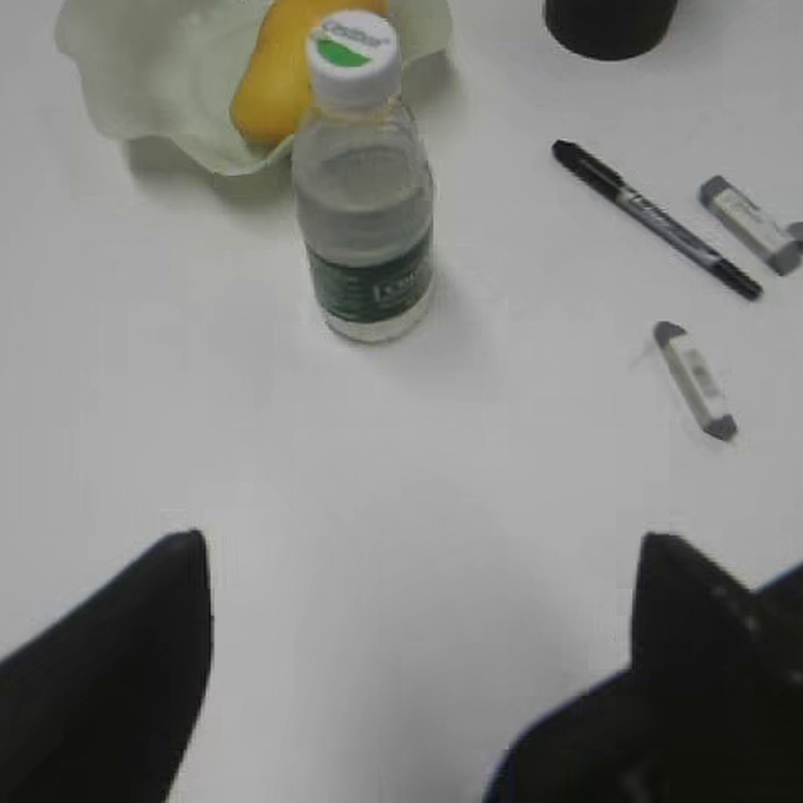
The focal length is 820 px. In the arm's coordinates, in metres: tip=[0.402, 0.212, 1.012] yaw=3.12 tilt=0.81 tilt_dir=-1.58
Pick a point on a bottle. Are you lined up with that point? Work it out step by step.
Bottle: at (363, 201)
Going straight down, the gripper lands at: (415, 711)
Error right in the image: about -0.020 m
Error up in the image: about 0.175 m
Image right, in the arm's axes = (cos(yaw), sin(yaw)) = (cos(3.12), sin(3.12)) = (-1.000, 0.022)
Image up, in the arm's axes = (-sin(yaw), cos(yaw)) = (-0.022, -1.000)
Move = error right * image right + error up * image up = -0.020 * (-1.000, 0.022) + 0.175 * (-0.022, -1.000) = (0.016, -0.175) m
Target = tip + move = (0.402, 0.212) + (0.016, -0.175) = (0.418, 0.037) m
Distance to move = sqrt(0.016^2 + (-0.175)^2) = 0.176 m
Lined up (within 0.02 m)? 0.176 >= 0.02, so no
